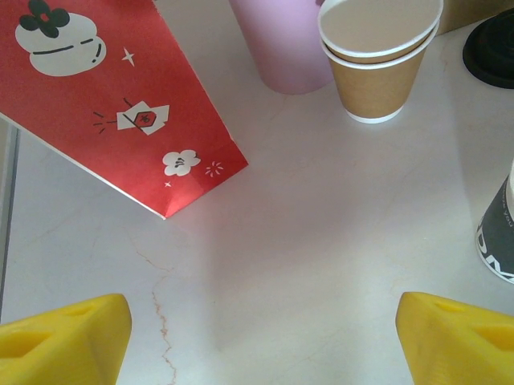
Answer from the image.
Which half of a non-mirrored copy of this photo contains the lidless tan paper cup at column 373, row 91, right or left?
right
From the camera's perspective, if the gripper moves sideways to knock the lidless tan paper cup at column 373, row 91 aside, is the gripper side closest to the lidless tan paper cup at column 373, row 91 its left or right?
right
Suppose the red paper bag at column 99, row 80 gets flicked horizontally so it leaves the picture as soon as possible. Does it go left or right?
left
